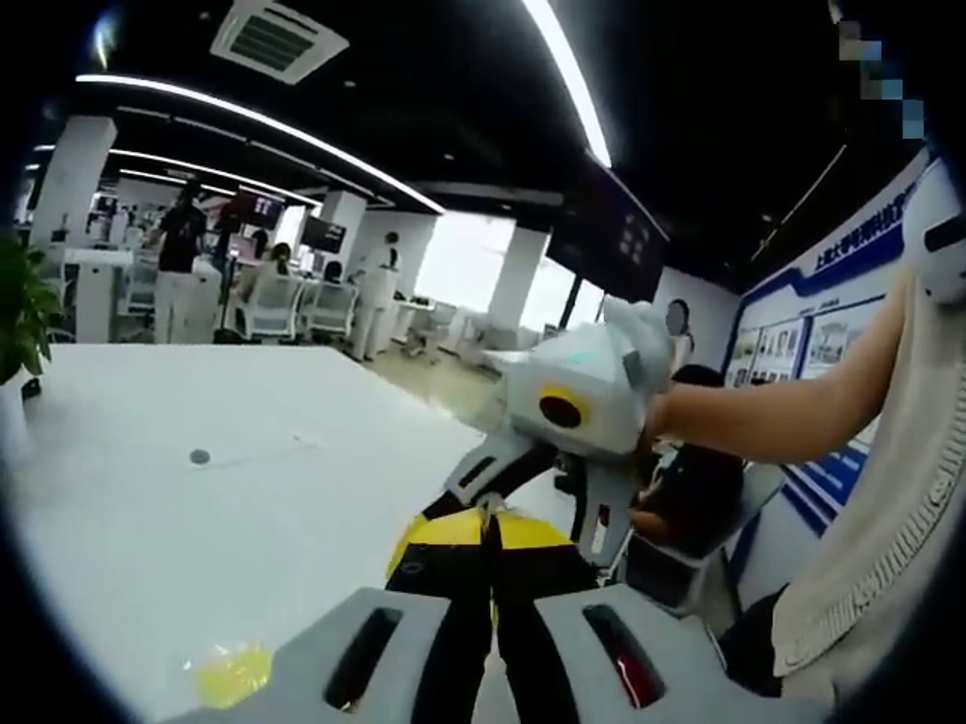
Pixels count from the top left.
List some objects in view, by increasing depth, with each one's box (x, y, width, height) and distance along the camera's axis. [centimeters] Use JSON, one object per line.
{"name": "white office chair", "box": [617, 465, 168, 152], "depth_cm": 72.5}
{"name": "black hanging monitor", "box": [548, 157, 119, 145], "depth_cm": 85.9}
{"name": "white office chair", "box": [235, 275, 68, 66], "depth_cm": 218.5}
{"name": "black hanging monitor", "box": [222, 192, 62, 39], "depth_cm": 222.2}
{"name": "white office chair", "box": [303, 282, 56, 54], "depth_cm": 297.3}
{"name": "black hanging monitor", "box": [302, 217, 44, 36], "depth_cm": 312.8}

